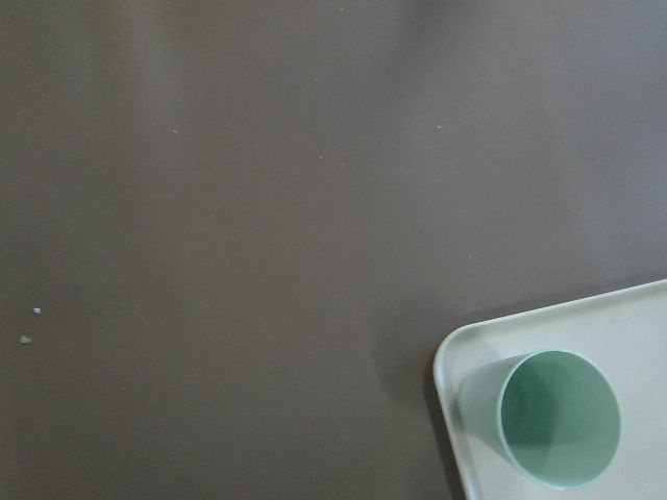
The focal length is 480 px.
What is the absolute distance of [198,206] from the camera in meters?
0.354

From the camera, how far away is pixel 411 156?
0.384 m

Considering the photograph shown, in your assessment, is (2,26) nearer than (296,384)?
No

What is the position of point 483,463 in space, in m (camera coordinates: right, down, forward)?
(0.105, 0.149, 0.343)

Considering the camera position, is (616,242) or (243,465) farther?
(616,242)

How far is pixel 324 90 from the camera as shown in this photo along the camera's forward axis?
0.385 m

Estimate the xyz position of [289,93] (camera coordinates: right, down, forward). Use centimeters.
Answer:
(-3.5, -12.6, 38.1)

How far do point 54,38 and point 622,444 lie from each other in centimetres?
52.5

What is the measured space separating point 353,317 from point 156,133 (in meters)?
0.200

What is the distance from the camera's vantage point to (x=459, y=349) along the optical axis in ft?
1.161

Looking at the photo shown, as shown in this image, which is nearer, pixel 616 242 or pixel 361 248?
pixel 361 248

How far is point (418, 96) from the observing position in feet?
1.295

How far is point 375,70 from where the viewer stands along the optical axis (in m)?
0.395

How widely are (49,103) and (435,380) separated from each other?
0.345 metres

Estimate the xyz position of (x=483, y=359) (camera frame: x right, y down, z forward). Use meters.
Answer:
(0.110, 0.079, 0.358)

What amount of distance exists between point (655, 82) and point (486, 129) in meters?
0.171

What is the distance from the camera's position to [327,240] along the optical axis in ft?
1.187

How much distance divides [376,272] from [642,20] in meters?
0.347

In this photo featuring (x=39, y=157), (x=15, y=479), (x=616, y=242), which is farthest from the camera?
(x=616, y=242)

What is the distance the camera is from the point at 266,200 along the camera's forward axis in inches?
14.24

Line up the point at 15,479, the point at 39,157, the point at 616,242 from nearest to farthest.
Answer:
1. the point at 15,479
2. the point at 39,157
3. the point at 616,242

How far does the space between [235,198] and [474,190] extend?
0.187 m

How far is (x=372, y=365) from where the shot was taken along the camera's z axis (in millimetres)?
348
